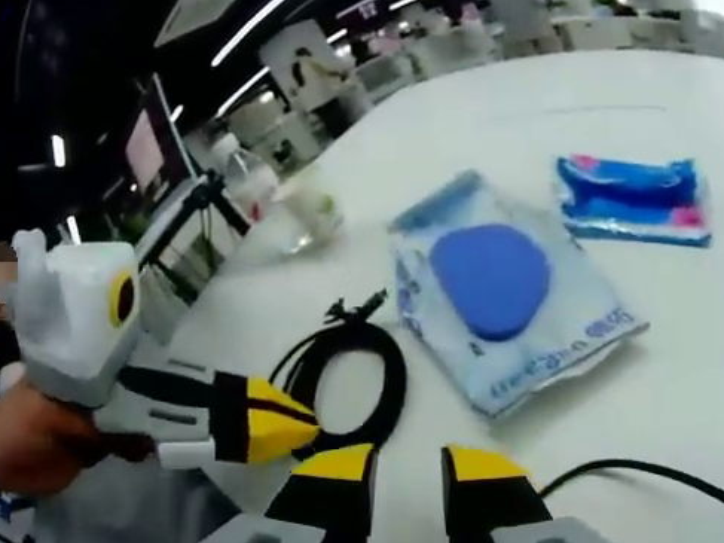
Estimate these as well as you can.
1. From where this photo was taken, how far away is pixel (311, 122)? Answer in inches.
138.5 in
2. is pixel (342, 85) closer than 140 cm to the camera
no
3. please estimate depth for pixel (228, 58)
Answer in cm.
355.1 cm
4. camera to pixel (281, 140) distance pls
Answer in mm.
3839 mm
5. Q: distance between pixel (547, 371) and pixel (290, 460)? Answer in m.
0.177 m
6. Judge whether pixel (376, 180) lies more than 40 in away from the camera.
no
